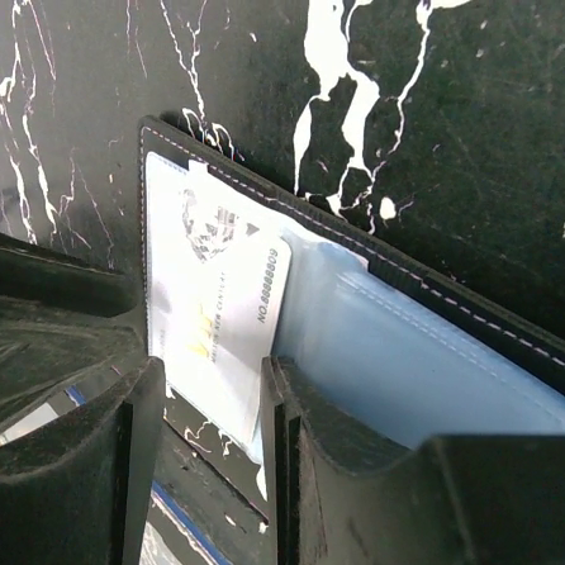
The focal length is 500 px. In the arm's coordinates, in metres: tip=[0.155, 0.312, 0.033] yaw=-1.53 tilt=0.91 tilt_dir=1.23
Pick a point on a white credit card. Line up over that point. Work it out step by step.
White credit card: pixel (217, 265)
Spot straight below the gripper: (243, 348)
Error right in the image ≈ -0.013 m
Error up in the image ≈ 0.024 m
Image right, in the arm's axes = (cos(yaw), sin(yaw)) = (cos(-1.53), sin(-1.53)) = (0.041, -0.999)
Image up, in the arm's axes = (-sin(yaw), cos(yaw)) = (0.999, 0.041)
Move = error right × image right + error up × image up = -0.013 × (0.041, -0.999) + 0.024 × (0.999, 0.041) = (0.023, 0.014) m
Goal = tip + move = (0.155, 0.312) + (0.023, 0.014) = (0.178, 0.326) m
Distance to move = √(0.023² + 0.014²) = 0.027 m
Lined up to begin with (within 0.02 m)? 0.027 ≥ 0.02, so no
